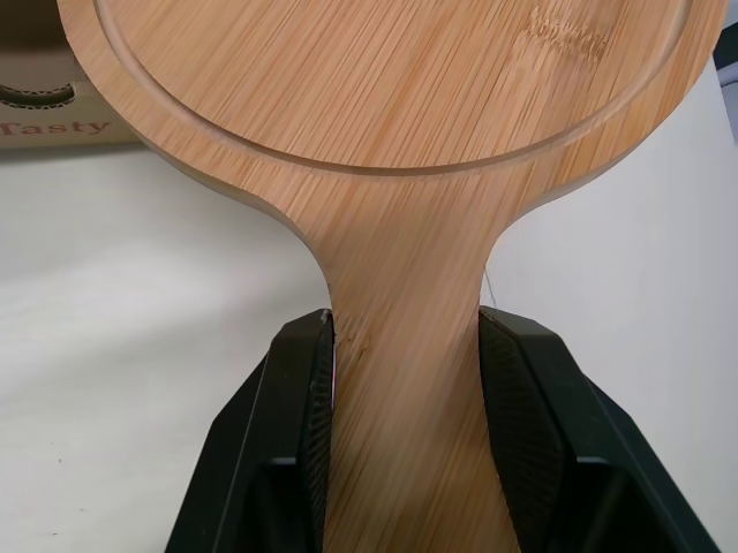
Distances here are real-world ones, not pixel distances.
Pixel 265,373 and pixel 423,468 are 1.4 inches apart.
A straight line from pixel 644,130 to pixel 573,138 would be 0.7 inches long.
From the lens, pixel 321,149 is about 4.1 inches away.
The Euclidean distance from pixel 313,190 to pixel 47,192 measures 4.8 inches.
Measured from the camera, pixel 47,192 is 6.4 inches away.
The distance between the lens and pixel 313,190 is 4.0 inches.
